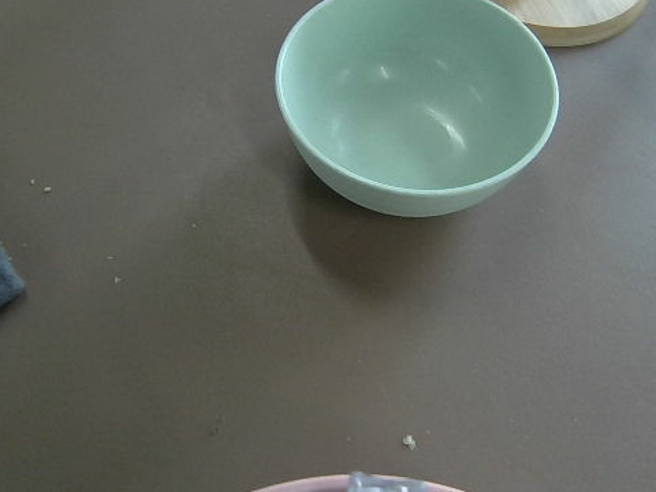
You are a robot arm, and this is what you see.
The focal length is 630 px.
The 3D distance between pixel (226, 448) and pixel (51, 26) comes to 11 inches.
Pixel (250, 242) is at a depth of 13 inches.
Pixel (145, 103) appears at a camera distance of 14 inches.
The camera sees pixel (485, 424) at a depth of 11 inches.
